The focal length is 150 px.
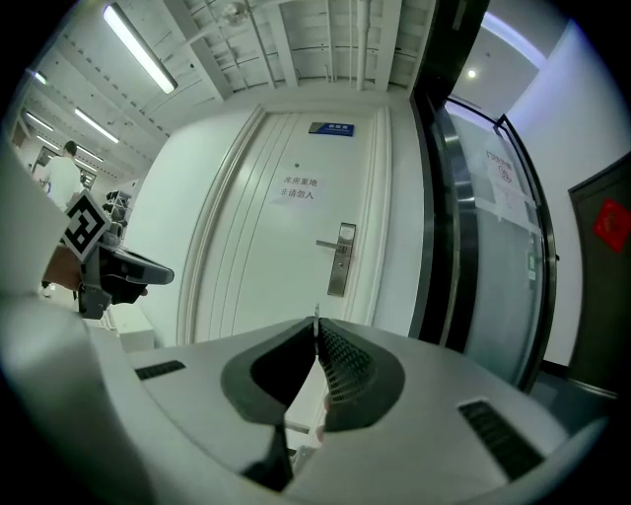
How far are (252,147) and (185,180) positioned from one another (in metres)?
0.59

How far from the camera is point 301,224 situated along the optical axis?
2.421 ft

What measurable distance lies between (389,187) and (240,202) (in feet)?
2.75

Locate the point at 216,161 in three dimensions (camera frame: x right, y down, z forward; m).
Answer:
(-0.727, -0.634, 0.866)

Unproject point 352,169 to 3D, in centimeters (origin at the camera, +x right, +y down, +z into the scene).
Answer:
(20.6, -46.0, 78.8)

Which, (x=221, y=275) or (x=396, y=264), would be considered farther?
(x=221, y=275)

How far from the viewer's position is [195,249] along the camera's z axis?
0.73m

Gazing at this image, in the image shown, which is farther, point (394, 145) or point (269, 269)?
point (394, 145)

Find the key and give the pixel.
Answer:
(316, 313)

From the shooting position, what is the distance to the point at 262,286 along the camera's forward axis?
686 mm

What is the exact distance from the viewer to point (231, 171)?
32.94 inches

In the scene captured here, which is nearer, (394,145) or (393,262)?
(393,262)

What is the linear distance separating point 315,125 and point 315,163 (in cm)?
39.6

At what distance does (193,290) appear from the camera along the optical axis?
2.266 feet

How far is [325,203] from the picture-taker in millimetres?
752

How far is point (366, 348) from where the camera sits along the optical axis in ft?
0.21

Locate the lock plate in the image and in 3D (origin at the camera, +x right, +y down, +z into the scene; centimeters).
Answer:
(341,257), at (11.4, 4.2, 67.5)

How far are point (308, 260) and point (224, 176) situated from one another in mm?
790

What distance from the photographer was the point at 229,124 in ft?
3.20
